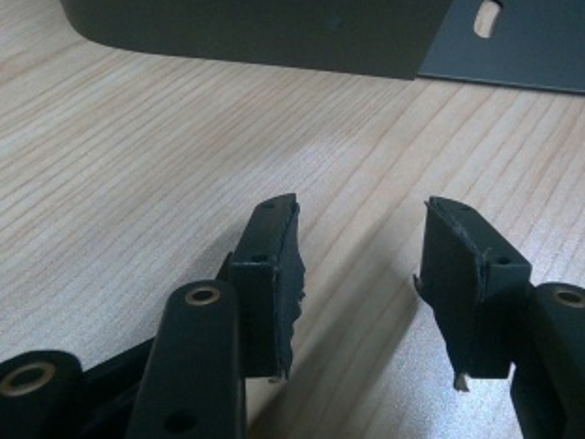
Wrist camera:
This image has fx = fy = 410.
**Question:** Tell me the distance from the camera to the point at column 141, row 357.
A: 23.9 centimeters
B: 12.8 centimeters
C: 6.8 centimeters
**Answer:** C: 6.8 centimeters

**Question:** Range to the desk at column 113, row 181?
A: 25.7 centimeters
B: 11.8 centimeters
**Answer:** B: 11.8 centimeters

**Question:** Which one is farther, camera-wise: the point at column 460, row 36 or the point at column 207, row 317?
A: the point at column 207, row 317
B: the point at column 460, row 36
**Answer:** B: the point at column 460, row 36

